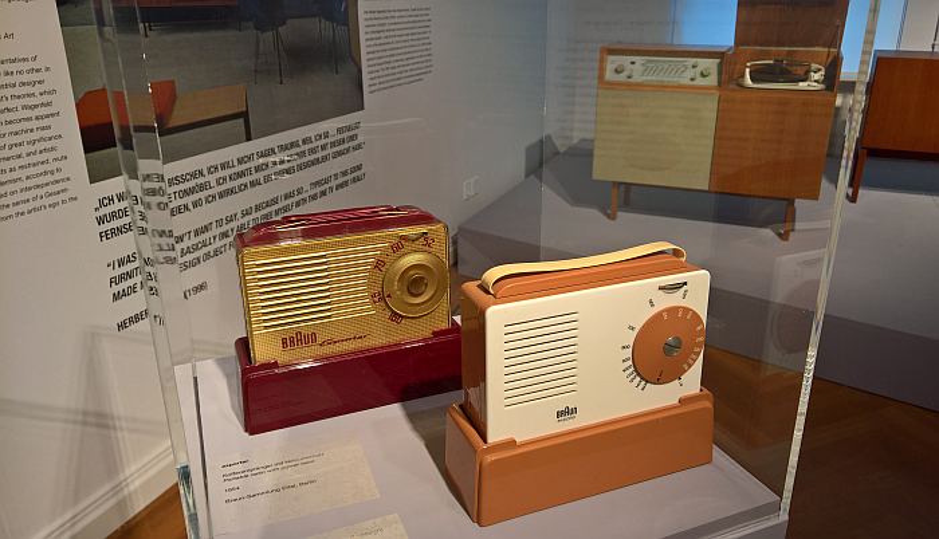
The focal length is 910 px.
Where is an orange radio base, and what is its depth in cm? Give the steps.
Location: (573, 457)
Edge pixels: (450, 482), (712, 433)
Size in the image = sqrt((712 - 450)**2 + (482 - 433)**2) = 267 px
Physical size ~ 19.9 cm
Distance = focal length * physical size / size in the image = 910 * 19.9 / 267 = 67.8 cm
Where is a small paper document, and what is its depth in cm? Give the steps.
Location: (287, 482)
Edge pixels: (209, 499), (368, 464)
Size in the image = sqrt((368 - 209)**2 + (499 - 464)**2) = 163 px
Physical size ~ 12.5 cm
Distance = focal length * physical size / size in the image = 910 * 12.5 / 163 = 69.8 cm
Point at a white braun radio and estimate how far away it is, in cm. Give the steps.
Location: (581, 339)
Edge pixels: (463, 377), (707, 299)
Size in the image = sqrt((707 - 463)**2 + (377 - 299)**2) = 256 px
Physical size ~ 18.6 cm
Distance = focal length * physical size / size in the image = 910 * 18.6 / 256 = 66.1 cm
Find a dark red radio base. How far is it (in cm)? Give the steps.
Location: (345, 381)
Edge pixels: (243, 400), (458, 360)
Size in the image = sqrt((458 - 243)**2 + (400 - 360)**2) = 219 px
Physical size ~ 18.8 cm
Distance = focal length * physical size / size in the image = 910 * 18.8 / 219 = 78.1 cm
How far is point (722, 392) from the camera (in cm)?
73.1
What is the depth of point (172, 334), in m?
0.599
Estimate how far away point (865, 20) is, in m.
0.620
